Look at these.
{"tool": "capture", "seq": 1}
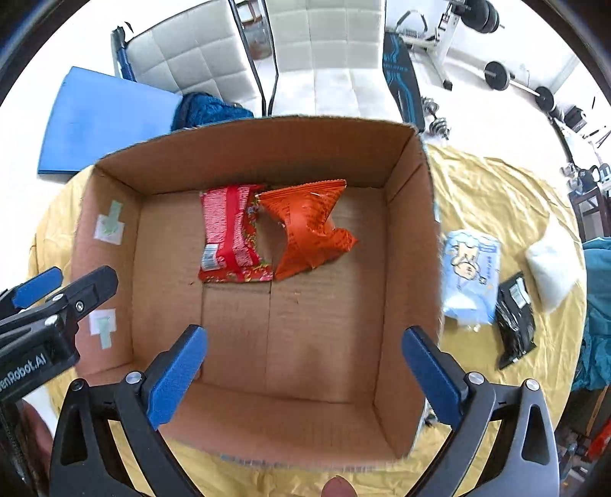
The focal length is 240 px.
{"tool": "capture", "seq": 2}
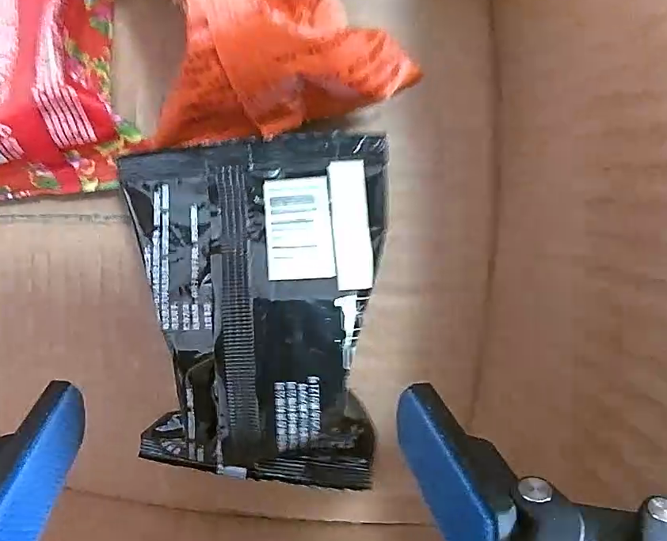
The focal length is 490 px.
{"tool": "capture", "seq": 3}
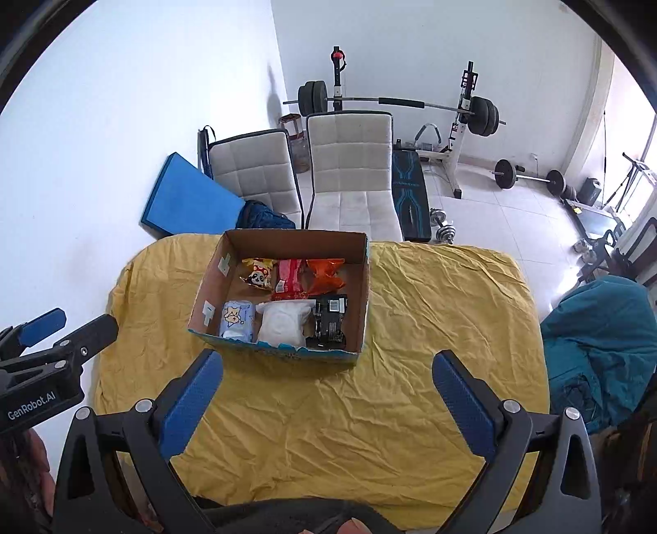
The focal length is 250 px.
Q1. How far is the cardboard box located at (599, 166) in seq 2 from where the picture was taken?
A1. It's about 10.3 centimetres away.

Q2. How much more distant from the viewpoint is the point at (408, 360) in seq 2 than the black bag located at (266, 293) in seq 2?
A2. The point at (408, 360) in seq 2 sits 2.4 centimetres further back.

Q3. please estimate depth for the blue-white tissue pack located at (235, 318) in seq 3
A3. That's 50.1 centimetres.

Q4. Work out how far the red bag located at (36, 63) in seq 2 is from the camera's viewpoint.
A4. That's 11.7 centimetres.

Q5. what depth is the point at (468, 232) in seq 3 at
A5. Estimated at 154.3 centimetres.

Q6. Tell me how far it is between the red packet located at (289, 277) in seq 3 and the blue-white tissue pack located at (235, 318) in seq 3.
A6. Just about 14.7 centimetres.

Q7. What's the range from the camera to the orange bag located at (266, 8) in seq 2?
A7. It's about 10.9 centimetres away.

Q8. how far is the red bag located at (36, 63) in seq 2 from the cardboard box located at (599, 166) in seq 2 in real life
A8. 15.8 centimetres

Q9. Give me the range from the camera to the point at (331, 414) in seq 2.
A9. 15.2 centimetres, roughly.

